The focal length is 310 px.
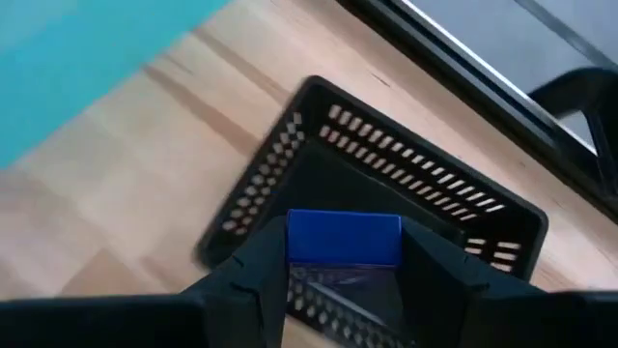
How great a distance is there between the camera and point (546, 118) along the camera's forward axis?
22.4cm

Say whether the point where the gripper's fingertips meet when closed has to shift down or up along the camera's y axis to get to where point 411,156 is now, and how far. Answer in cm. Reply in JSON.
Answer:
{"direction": "up", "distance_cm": 2.9}

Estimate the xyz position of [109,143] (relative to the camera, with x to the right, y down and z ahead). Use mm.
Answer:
(-131, -20, 197)

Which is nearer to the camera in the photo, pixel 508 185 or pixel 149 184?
pixel 149 184

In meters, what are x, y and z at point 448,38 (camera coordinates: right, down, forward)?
(0.097, -0.099, 0.227)

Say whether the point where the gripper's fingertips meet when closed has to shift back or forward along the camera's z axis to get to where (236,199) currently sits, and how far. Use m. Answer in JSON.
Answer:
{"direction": "forward", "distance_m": 0.044}

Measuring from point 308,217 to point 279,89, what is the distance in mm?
148

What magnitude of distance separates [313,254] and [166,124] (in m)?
0.160

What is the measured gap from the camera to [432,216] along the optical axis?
0.702 ft

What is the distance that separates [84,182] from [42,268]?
5.3cm

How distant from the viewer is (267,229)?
9.3cm

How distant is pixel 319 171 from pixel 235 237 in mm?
71

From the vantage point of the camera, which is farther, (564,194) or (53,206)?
(564,194)

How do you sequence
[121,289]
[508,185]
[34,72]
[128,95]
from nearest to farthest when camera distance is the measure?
[34,72] < [121,289] < [128,95] < [508,185]

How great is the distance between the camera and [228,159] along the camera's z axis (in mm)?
206

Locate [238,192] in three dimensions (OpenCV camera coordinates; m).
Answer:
(-0.038, 0.009, 0.153)

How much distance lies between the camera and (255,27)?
0.227m

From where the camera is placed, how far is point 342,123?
18.8 centimetres

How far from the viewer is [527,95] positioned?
0.794ft

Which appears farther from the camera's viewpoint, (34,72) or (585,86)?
(585,86)

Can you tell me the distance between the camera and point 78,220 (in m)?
0.186

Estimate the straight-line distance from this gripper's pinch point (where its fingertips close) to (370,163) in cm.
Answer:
10.4

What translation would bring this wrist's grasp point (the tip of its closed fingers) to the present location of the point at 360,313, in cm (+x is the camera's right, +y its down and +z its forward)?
(1.5, 6.1, 6.9)

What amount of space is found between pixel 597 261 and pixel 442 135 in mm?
146

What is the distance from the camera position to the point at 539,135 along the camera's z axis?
220 mm

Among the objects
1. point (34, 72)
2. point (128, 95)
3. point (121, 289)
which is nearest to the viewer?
point (34, 72)

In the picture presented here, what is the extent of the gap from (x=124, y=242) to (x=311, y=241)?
151 millimetres
